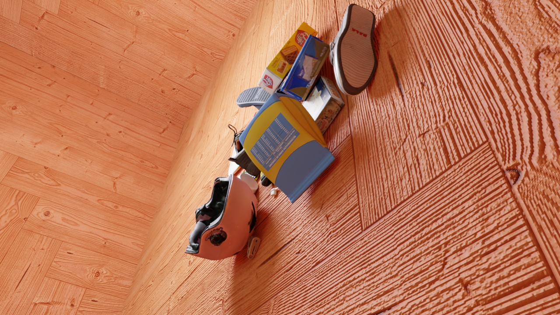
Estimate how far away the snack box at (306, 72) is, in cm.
111.0
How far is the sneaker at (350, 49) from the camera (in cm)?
93.4
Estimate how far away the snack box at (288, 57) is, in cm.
127.3
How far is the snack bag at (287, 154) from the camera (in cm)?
91.5
